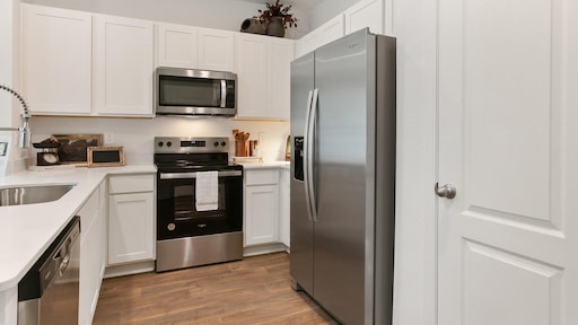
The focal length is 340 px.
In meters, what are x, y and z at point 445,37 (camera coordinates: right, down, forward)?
(0.73, -0.58, 1.57)

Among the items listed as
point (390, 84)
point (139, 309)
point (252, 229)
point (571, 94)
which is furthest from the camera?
point (252, 229)

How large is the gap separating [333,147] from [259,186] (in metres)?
1.40

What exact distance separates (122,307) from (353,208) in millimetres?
1759

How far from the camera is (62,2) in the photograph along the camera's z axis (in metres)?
3.12

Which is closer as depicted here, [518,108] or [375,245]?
[518,108]

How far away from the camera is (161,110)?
10.1 feet

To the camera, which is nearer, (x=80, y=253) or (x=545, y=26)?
(x=545, y=26)

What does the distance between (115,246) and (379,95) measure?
240 centimetres

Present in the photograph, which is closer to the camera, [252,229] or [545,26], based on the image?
[545,26]

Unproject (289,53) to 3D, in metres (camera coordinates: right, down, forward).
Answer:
(0.01, -1.20, 3.69)

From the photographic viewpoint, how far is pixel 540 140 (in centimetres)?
121

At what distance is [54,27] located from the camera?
2.76 m

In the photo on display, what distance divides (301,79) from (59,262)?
182cm

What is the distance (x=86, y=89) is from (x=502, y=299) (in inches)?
127

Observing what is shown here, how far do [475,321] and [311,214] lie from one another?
3.69ft

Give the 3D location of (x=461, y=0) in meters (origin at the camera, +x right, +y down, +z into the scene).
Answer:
(0.77, -0.72, 1.49)

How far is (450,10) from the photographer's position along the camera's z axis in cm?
154

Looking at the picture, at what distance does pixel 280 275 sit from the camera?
2985 millimetres

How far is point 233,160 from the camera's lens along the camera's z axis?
3645 mm

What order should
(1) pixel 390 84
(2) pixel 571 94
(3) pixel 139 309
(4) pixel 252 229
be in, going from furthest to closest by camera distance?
(4) pixel 252 229 > (3) pixel 139 309 > (1) pixel 390 84 > (2) pixel 571 94

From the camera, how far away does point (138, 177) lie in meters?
2.88

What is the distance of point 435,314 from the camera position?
65.3 inches
